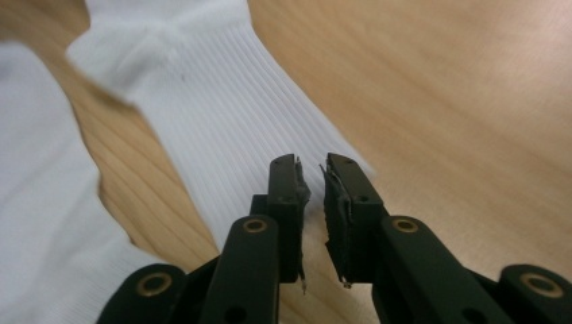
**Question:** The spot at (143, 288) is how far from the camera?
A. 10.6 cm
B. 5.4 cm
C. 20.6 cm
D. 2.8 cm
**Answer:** B

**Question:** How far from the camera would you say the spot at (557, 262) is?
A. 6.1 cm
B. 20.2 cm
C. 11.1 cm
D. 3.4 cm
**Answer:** C

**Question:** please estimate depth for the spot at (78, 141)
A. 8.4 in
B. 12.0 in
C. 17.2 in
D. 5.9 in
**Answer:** D

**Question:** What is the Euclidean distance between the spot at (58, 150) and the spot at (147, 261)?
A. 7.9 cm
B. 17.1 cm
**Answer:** A

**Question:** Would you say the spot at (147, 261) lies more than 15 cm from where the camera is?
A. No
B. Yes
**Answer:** A

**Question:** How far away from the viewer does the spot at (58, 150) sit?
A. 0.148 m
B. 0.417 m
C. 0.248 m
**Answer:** A

